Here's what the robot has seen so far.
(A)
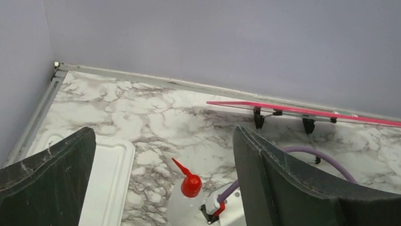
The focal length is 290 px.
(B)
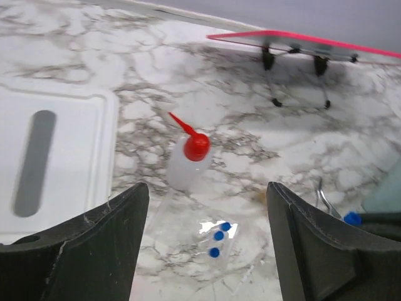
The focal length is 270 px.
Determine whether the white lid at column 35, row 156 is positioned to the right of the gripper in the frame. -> No.
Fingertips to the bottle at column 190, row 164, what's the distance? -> Approximately 232 mm.
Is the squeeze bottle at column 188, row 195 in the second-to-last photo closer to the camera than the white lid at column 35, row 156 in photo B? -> No.
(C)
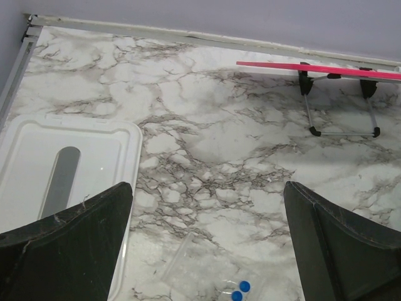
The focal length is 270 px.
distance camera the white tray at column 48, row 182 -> Approximately 410 mm.
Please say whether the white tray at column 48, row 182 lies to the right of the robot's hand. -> No.
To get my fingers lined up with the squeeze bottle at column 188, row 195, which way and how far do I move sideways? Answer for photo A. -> Right: 23 mm.
